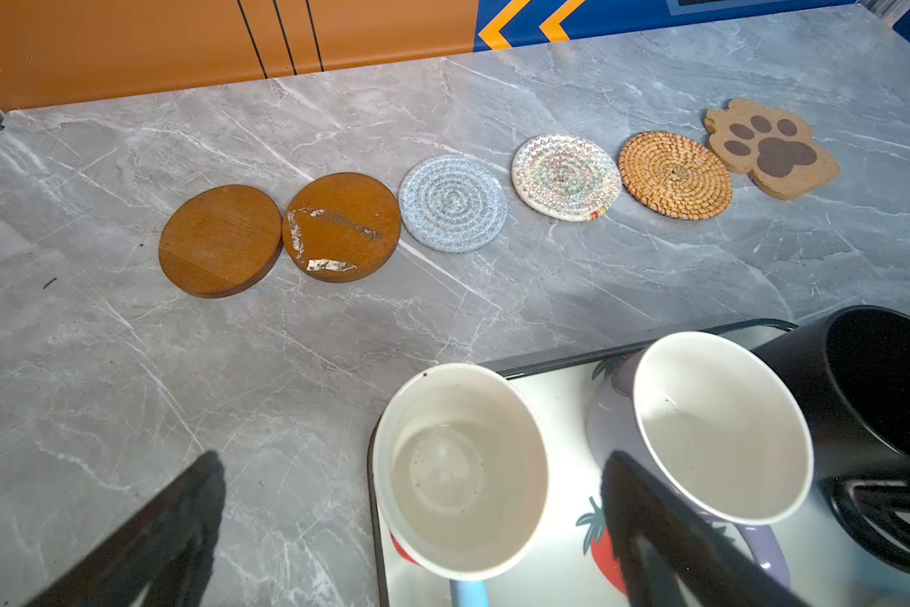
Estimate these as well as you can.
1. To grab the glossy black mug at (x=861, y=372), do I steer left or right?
right
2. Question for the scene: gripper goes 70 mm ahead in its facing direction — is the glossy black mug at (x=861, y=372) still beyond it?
yep
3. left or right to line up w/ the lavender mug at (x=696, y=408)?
right
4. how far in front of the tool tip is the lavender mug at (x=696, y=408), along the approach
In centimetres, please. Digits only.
12.4
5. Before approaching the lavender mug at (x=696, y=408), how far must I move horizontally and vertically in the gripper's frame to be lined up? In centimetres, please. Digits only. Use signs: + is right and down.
19.0, 11.4
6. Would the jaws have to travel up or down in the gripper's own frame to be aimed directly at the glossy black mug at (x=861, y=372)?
down
